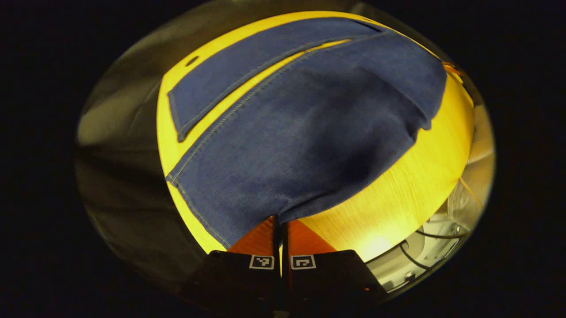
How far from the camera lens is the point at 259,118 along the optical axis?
0.425ft

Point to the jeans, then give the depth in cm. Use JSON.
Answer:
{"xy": [300, 132], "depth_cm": 12.1}

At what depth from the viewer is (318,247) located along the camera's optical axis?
3.10 inches

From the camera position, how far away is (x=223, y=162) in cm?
13.6

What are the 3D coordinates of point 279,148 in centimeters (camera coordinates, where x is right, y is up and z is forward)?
(-0.3, 1.3, 12.5)

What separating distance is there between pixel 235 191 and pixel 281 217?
0.054 meters

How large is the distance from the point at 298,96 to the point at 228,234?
183 mm

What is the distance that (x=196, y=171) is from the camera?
14.3 cm

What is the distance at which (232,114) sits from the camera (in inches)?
5.39

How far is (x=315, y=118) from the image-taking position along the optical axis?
0.118 meters

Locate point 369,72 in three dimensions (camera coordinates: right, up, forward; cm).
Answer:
(9.4, 11.0, 10.2)

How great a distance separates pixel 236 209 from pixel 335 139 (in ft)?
0.401

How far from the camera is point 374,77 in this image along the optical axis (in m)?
0.101

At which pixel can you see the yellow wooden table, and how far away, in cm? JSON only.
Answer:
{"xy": [398, 190], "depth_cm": 9.9}

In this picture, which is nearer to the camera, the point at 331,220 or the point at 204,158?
the point at 331,220

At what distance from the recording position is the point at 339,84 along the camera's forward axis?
0.112 m

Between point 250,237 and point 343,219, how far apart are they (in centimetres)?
8.3
